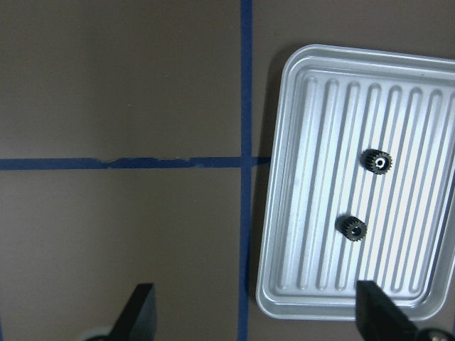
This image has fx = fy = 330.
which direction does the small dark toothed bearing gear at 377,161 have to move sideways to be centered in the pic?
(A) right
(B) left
B
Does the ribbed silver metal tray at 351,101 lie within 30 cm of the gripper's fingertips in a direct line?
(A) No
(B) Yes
B
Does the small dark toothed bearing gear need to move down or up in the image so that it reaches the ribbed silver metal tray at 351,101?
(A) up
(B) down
A
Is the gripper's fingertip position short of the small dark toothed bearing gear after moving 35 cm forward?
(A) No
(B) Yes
A
